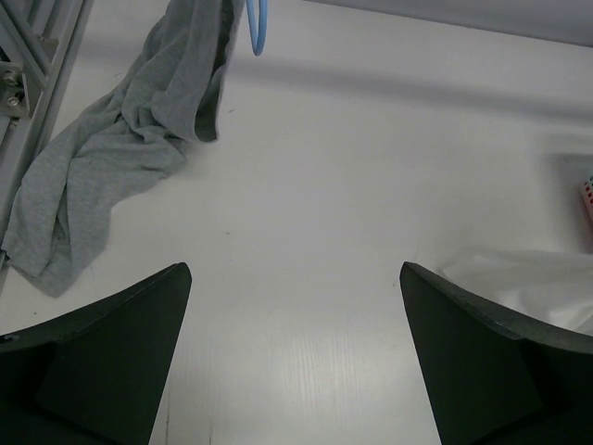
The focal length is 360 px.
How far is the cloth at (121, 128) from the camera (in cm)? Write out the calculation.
Physical span ≈ 12.4 cm
Edge pixels: (92, 103), (172, 172)
Span in the image = sqrt((172 - 92)^2 + (172 - 103)^2) = 106 px
Distance = focal length * physical span / span in the image = 360 * 12.4 / 106 = 42.1 cm
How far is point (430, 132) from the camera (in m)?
0.56
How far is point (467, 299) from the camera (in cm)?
10.2
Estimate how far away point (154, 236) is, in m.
0.42
